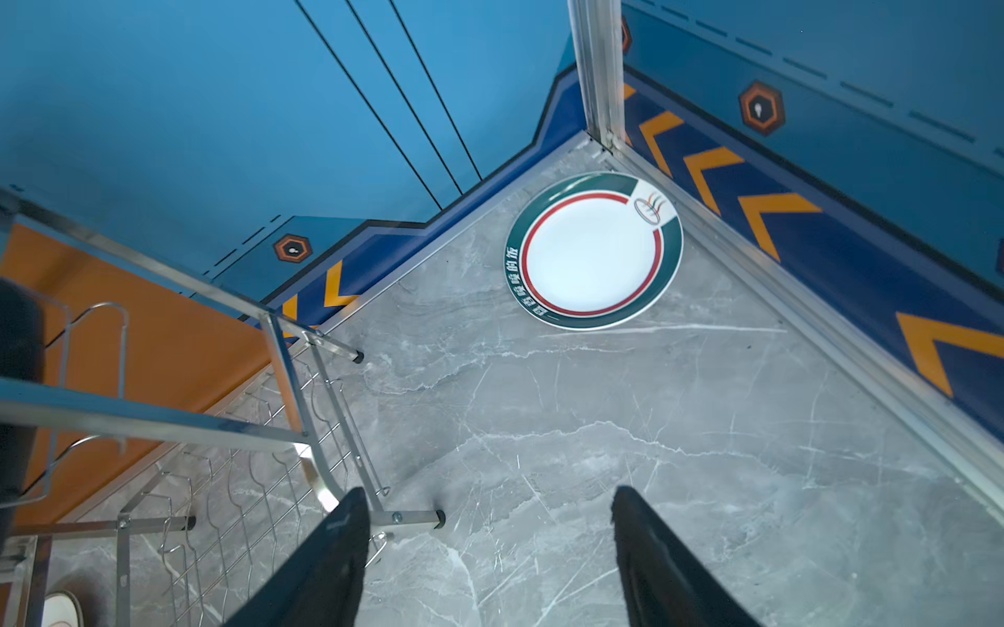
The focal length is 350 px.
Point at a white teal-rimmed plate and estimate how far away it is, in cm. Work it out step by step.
Location: (594, 244)
Edges: (505, 251), (682, 251)
Apparent span = 682 - 505 = 177 px
Real span ≈ 19.9 cm
Depth = focal length * real span / apparent span = 350 * 19.9 / 177 = 39.4 cm
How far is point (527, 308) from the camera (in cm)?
40.8
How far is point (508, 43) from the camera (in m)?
0.410
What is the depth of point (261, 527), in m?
0.441
